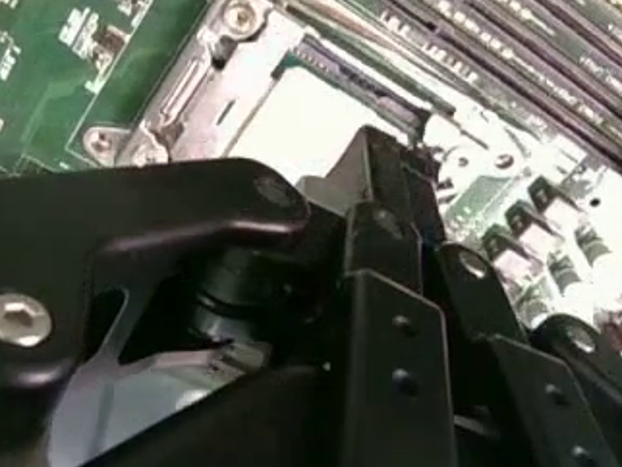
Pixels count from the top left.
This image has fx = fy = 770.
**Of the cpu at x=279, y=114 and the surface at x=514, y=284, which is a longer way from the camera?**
The surface at x=514, y=284

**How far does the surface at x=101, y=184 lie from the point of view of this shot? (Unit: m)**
Around 0.096m

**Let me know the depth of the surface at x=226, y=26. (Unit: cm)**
Around 18.2cm

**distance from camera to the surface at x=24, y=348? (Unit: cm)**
Around 7.0cm

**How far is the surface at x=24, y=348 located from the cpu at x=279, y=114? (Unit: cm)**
Around 13.1cm

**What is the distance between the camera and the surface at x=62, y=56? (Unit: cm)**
Around 19.2cm

